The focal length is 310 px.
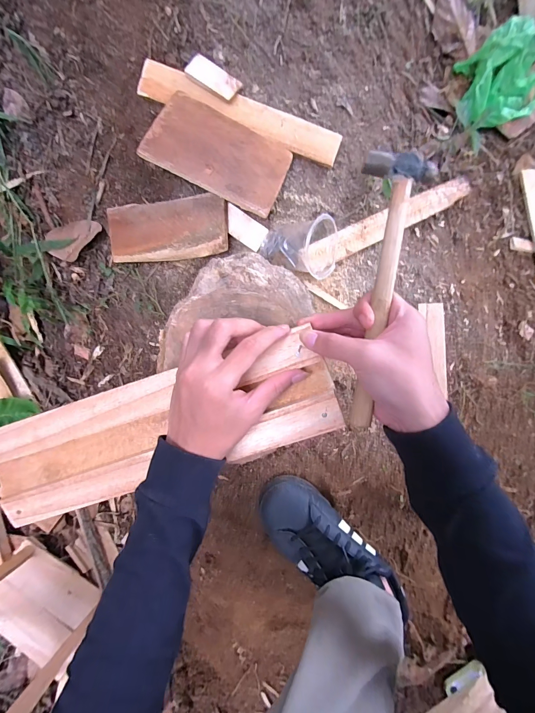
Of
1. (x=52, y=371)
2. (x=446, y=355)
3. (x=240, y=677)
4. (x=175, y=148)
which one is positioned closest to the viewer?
(x=175, y=148)

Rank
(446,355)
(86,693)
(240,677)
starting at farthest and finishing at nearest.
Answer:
(240,677) > (446,355) > (86,693)

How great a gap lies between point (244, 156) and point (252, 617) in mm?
703

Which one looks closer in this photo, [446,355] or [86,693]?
[86,693]

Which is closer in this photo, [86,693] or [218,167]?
[86,693]

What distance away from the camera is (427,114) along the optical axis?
1.794 ft

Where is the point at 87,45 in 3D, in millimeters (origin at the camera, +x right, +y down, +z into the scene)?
(-250, -432, 436)

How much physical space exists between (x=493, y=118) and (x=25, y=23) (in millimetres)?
746

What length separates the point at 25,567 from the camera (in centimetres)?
69.7

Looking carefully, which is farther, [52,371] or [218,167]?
[52,371]

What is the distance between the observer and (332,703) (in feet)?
0.77

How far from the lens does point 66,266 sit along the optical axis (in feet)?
1.75

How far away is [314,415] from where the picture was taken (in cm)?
30.4

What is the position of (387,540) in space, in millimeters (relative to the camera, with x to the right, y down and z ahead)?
(202, 309, 528)

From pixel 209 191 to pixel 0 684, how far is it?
122.1 centimetres

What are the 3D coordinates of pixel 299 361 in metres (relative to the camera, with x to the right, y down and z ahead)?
(0.030, 0.005, 0.298)

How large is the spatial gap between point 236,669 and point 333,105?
0.92 meters

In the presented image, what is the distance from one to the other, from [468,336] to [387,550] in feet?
1.24

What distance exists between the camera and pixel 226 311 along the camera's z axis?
1.037 ft

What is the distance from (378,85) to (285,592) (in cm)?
82.1

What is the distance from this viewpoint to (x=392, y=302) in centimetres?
27.3

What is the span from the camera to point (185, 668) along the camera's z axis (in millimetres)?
612

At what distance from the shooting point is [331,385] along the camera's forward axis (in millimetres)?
305
